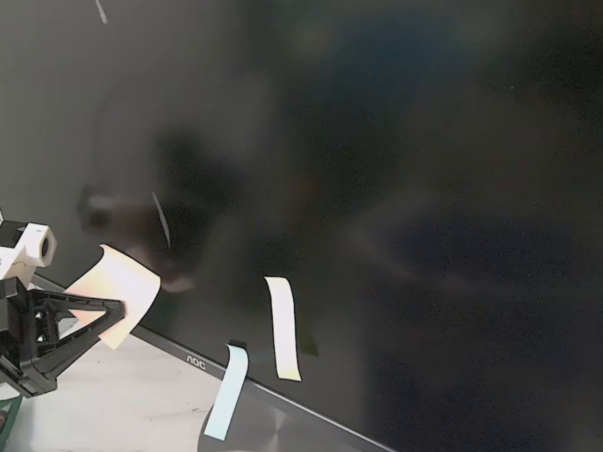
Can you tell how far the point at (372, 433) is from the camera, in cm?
about 33.6 centimetres
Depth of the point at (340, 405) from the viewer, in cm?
about 34.1 centimetres
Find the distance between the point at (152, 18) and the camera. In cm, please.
about 28.8 centimetres
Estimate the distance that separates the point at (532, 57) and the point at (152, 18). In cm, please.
about 21.8 centimetres
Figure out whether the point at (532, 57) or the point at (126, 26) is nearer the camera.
the point at (532, 57)
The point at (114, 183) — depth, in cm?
about 37.5 centimetres
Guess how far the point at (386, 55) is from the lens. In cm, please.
about 22.6 centimetres
